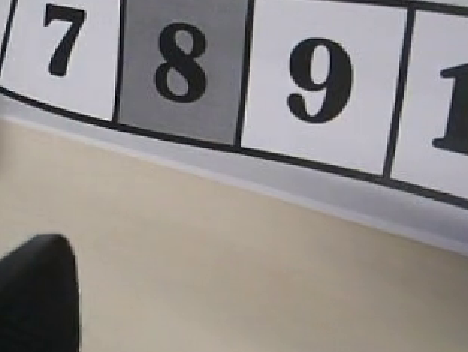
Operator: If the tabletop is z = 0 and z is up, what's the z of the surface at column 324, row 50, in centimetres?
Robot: 0.0
